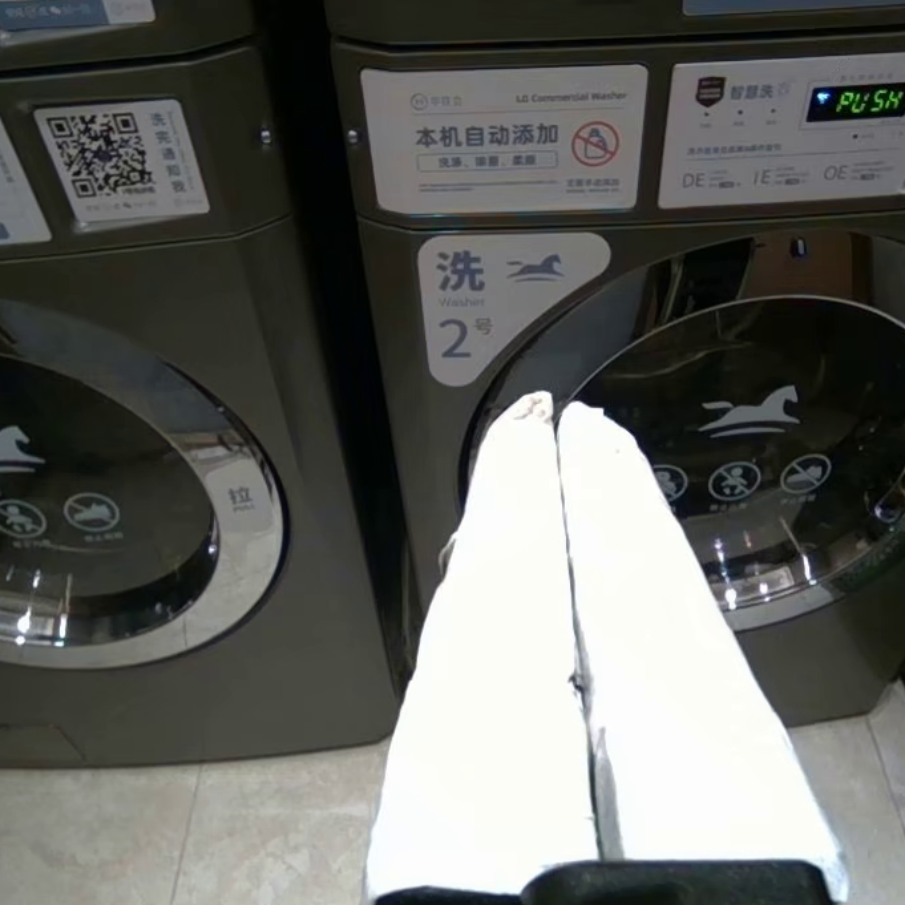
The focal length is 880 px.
The instruction sticker near (495, 141): how wide, in inches? Answer in a sentence.
It's about 4.0 inches across.
What distance is the dryer near (778, 230) from the camera at, in inches? Tell me briefly.
Roughly 26.8 inches.
Calculate the distance from the instruction sticker near (495, 141) to the dryer near (778, 230). Answer in inches. Tell me briefly.
Somewhere around 9.2 inches.
At what distance from the camera does the instruction sticker near (495, 141) appear, in inches? Answer in a sentence.
I'd estimate 24.6 inches.
The instruction sticker near (495, 141), length end to end, in inches? Answer in a sentence.
It measures roughly 7.6 inches.
